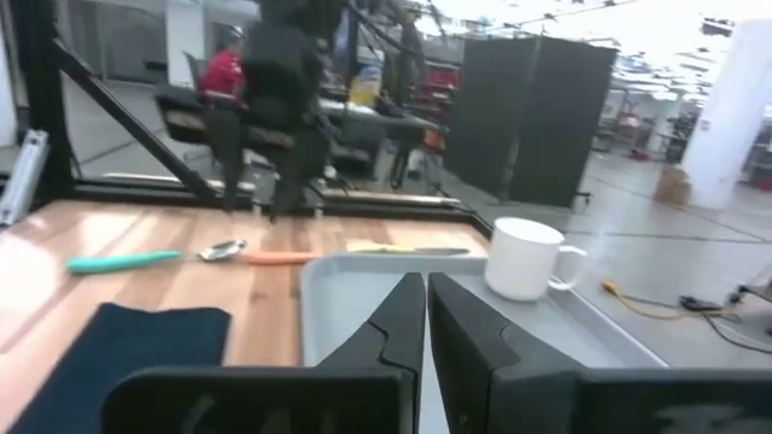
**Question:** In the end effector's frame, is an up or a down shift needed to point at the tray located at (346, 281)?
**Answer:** down

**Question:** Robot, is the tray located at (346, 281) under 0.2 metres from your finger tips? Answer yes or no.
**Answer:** no

